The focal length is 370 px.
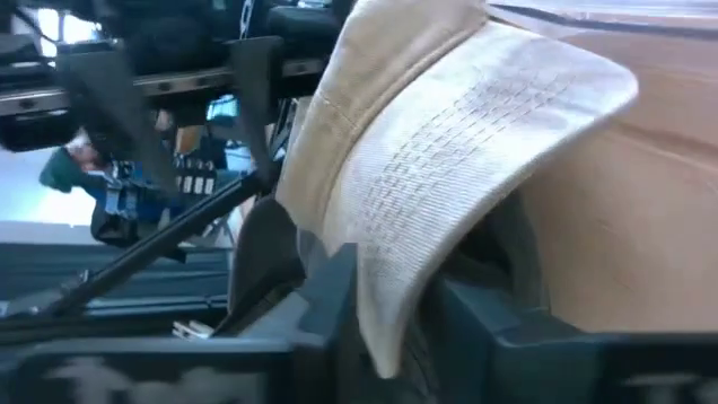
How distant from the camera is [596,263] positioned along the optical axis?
6.35 inches

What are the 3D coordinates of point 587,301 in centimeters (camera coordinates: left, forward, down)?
(-10.2, 16.3, 4.5)

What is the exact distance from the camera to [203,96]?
0.626ft

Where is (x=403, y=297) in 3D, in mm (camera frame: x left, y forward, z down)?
(-11, 95, 25)

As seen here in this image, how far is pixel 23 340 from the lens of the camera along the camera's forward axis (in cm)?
37.5

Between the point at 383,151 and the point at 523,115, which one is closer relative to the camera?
the point at 523,115

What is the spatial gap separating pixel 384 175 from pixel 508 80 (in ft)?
0.149

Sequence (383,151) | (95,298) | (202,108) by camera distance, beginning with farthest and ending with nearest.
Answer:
(95,298)
(202,108)
(383,151)

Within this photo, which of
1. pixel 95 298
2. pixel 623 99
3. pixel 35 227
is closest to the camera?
pixel 623 99

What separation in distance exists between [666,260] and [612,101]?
0.090 metres

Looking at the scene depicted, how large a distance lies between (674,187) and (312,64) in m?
0.197

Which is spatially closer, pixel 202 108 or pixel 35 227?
pixel 202 108

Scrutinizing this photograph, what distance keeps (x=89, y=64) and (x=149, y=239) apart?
28.3cm

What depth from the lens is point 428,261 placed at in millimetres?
89

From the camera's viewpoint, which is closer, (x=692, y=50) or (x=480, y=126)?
(x=480, y=126)

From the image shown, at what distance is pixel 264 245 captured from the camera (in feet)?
1.121

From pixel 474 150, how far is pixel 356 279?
0.047 m

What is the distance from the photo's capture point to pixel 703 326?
0.131 m

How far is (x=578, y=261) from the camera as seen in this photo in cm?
16.8

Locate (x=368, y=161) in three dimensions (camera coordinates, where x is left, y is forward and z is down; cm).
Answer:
(-0.3, 12.5, -1.4)

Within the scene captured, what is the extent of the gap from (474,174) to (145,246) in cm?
40.2

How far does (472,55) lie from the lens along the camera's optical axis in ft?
0.395

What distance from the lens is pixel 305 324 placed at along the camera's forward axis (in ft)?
0.199
